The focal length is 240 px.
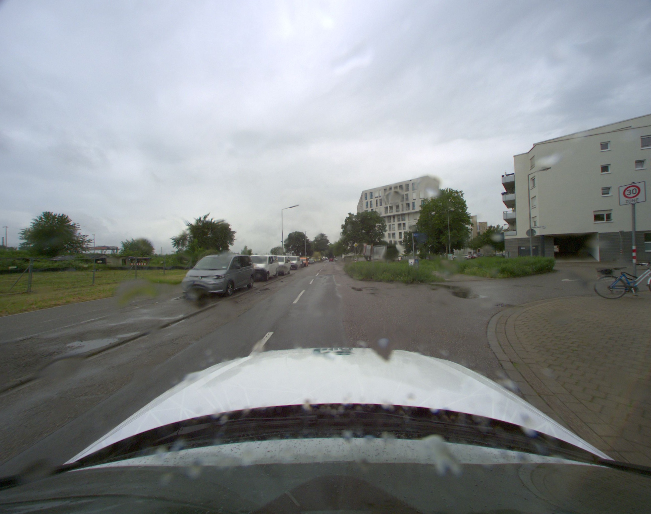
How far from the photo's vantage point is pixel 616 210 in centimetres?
2942

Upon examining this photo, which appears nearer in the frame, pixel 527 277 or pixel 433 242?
pixel 527 277

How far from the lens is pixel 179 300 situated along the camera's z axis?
398 inches

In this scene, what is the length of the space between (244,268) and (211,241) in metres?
44.8

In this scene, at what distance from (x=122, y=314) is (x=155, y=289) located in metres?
6.70

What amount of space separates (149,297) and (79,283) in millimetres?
12907

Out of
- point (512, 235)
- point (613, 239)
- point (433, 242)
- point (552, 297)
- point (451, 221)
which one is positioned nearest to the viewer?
point (552, 297)

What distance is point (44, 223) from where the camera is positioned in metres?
58.7

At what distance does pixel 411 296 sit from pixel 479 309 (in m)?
2.64

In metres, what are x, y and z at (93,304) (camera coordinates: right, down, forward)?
(-8.82, 1.79, 9.08)

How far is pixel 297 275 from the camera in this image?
901 inches

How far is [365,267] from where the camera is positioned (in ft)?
55.6

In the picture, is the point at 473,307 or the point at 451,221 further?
the point at 451,221

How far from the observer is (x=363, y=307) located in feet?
24.1

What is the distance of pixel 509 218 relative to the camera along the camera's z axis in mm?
37041

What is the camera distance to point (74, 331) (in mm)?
5704

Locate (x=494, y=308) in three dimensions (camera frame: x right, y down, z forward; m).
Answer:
(4.59, 1.45, 6.81)

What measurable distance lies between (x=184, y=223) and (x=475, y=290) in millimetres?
60136

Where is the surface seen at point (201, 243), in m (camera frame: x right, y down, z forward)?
(-28.09, -2.54, 53.33)

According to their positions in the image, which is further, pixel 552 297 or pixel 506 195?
pixel 506 195

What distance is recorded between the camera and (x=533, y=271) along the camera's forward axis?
50.3 ft

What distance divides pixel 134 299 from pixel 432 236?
54904 millimetres

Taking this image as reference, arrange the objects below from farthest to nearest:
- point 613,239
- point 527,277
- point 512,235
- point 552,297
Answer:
point 512,235 → point 613,239 → point 527,277 → point 552,297
